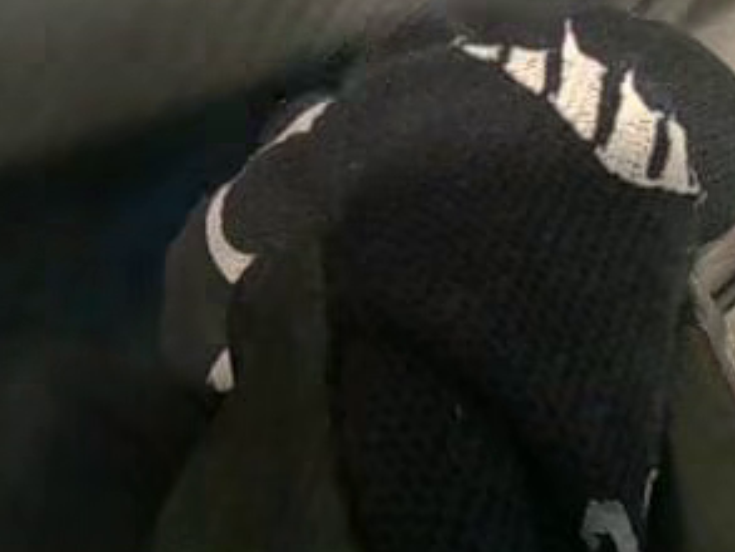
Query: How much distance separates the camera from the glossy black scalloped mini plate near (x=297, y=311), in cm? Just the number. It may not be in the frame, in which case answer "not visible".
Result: not visible
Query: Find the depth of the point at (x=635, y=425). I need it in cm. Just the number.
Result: 6.5
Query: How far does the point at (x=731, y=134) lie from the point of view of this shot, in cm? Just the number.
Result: 8.2
